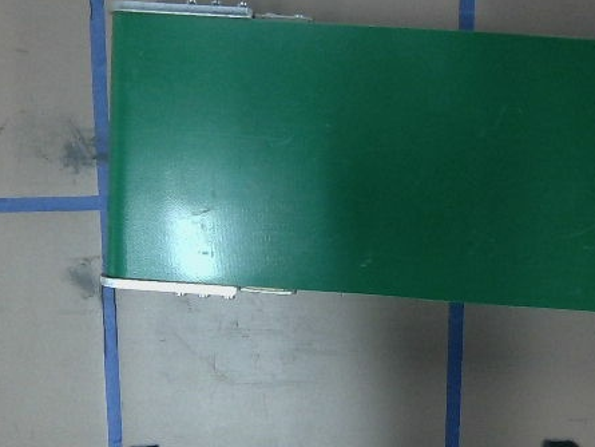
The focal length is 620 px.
**Question:** Do you think pixel (x=162, y=165) or pixel (x=488, y=375) is closer to the camera?
**Answer:** pixel (x=162, y=165)

**Question:** Along the viewing direction, how far away is pixel (x=203, y=222)? Report lengths in inches. No need to be exact.
**Answer:** 14 inches

**Question:** Work out how far pixel (x=365, y=249) is from the camera's viewpoint. Report lengths in inches. No need to be exact.
**Answer:** 14 inches

**Question:** How far is pixel (x=387, y=428) from pixel (x=554, y=291)? Report lengths in inches. No need to be exact.
**Answer:** 6 inches

**Question:** Tell me the distance from the viewpoint to pixel (x=387, y=428). Report lengths in inches. No need to be exact.
**Answer:** 17 inches

